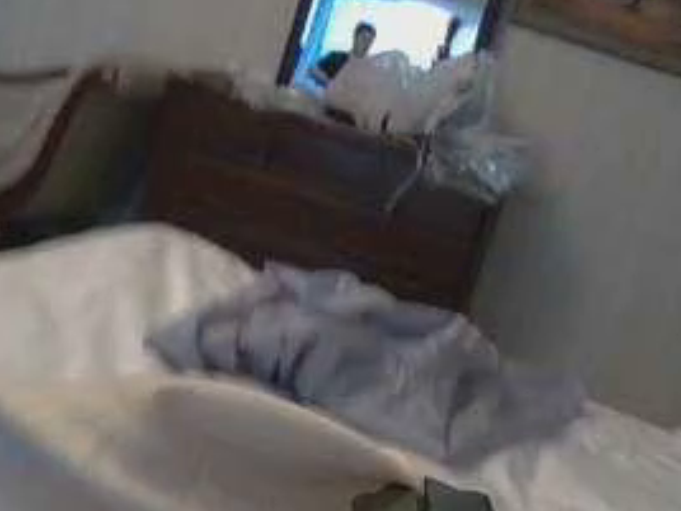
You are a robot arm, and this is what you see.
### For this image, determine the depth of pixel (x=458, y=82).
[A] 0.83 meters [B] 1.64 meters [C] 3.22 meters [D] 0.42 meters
C

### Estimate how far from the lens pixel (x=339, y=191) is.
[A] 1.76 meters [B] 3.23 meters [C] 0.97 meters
B

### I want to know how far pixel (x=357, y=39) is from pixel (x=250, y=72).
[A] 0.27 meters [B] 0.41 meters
B

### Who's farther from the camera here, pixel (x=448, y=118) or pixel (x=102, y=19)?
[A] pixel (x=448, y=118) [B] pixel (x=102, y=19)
B

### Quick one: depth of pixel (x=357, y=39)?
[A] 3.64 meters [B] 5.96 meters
A

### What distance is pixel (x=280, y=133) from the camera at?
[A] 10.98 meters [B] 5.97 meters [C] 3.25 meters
C

